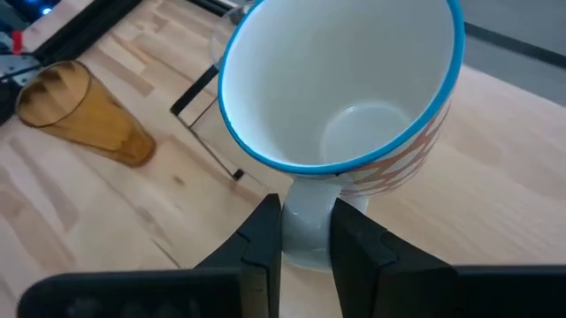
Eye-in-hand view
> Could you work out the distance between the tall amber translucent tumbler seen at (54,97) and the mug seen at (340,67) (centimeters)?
Best guess: 37.7cm.
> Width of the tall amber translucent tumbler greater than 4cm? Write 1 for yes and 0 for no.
1
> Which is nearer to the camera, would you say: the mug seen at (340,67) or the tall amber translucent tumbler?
It's the mug.
